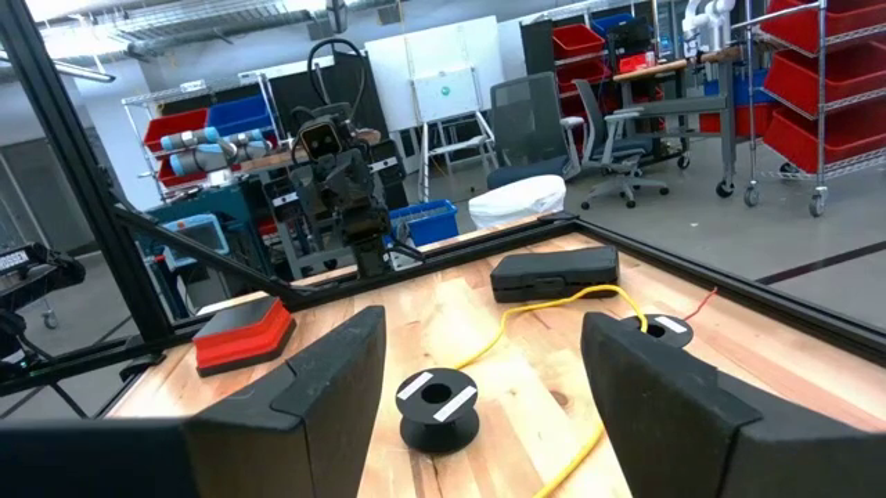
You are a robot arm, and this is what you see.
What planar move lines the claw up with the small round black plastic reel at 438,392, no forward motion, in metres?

0.018 m to the left, then 0.189 m down

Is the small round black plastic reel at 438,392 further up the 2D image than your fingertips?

no

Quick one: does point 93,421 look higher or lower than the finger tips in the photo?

lower

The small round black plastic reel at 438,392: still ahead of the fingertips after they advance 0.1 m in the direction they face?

yes

